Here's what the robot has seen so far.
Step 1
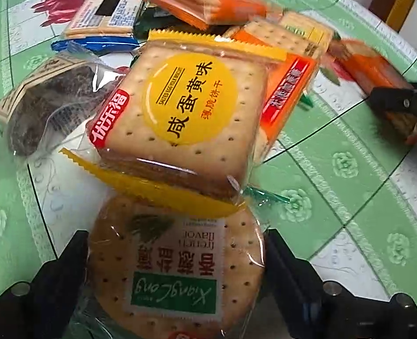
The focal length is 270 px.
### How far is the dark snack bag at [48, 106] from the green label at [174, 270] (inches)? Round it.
4 inches

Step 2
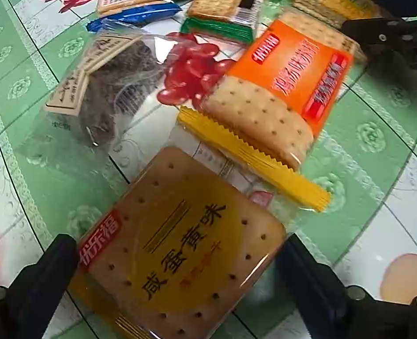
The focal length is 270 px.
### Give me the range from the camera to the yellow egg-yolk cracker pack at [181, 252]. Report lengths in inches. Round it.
4 inches

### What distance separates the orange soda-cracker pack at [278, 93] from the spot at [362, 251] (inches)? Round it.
4 inches

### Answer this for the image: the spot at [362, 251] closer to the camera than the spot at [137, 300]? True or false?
false

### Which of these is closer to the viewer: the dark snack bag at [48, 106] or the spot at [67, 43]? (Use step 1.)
the dark snack bag at [48, 106]

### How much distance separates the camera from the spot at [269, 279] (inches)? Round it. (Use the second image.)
5 inches

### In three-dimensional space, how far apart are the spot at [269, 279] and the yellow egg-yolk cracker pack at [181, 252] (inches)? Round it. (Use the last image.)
2 inches

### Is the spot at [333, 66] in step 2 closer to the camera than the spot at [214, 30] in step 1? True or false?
true

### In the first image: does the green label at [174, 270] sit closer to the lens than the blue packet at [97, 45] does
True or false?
true

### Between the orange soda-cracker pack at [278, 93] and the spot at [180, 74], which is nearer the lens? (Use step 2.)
the orange soda-cracker pack at [278, 93]

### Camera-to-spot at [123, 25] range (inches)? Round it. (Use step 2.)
7 inches

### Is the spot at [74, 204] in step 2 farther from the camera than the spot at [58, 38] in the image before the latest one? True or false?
false

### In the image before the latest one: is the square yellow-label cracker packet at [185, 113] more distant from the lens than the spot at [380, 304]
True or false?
true

